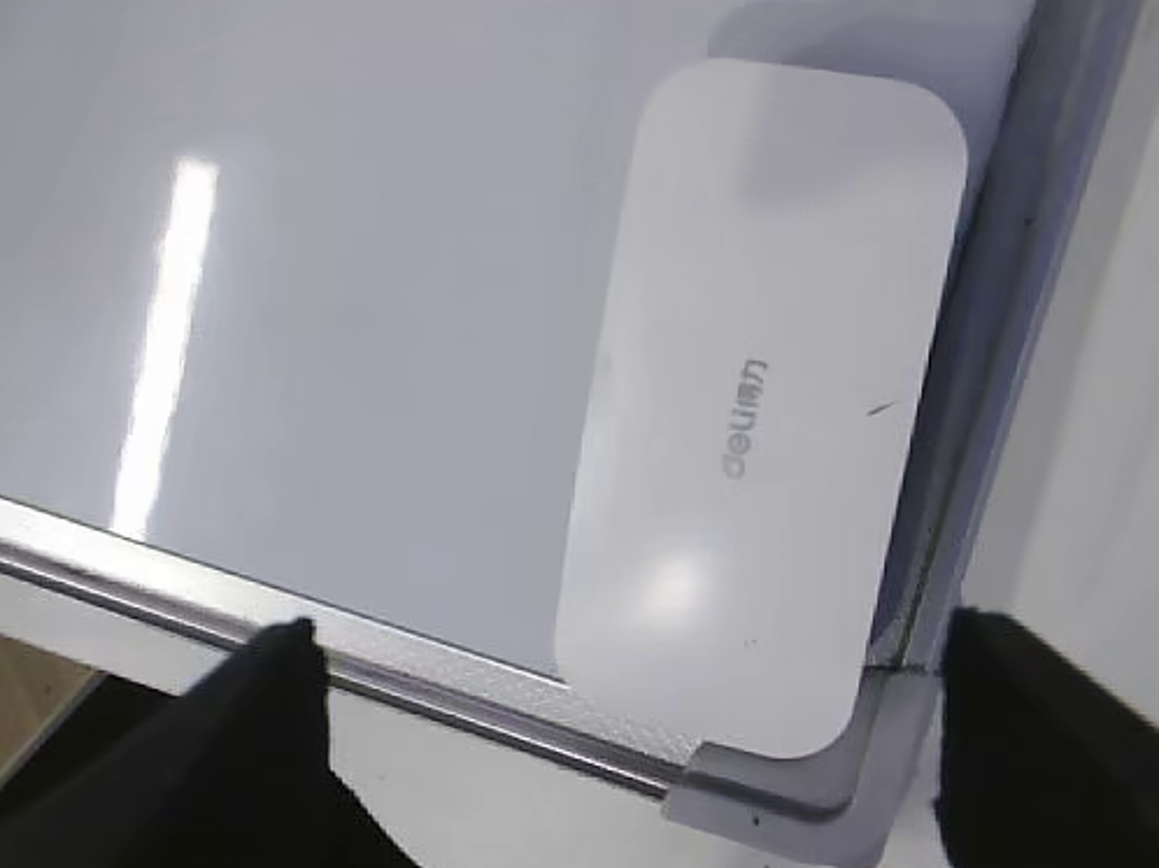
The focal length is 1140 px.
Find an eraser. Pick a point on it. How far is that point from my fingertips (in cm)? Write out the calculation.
Where the fingertips would meet: pixel (627, 688), depth ≈ 12.1 cm
Eraser: pixel (762, 410), depth ≈ 22.1 cm
Forward = object depth - fingertip depth = 22.1 - 12.1 = 10.0 cm
Right of the fingertips ≈ 2.5 cm
Down from the fingertips ≈ -3.3 cm
Distance = √(forward² + right² + down²) = √(10.0² + 2.5² + (-3.3)²) = 10.8 cm
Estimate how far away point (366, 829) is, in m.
0.291
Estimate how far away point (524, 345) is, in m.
0.264
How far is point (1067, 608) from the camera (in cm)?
25.1
